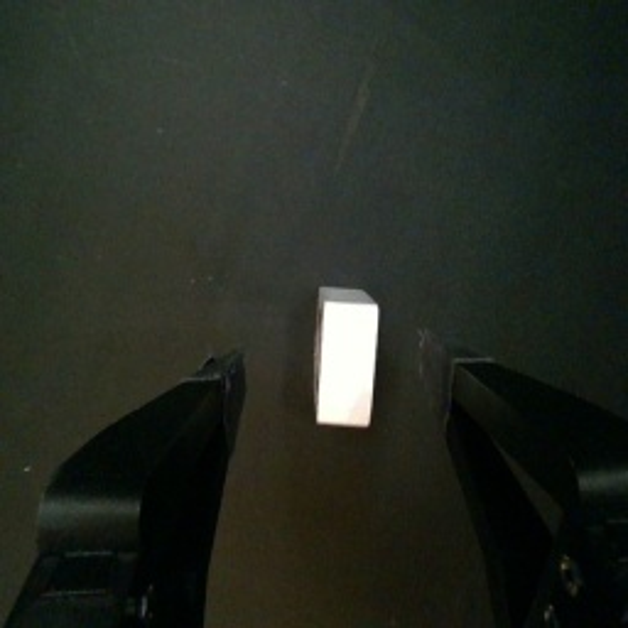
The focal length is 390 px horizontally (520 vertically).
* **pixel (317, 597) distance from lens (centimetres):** 17.8
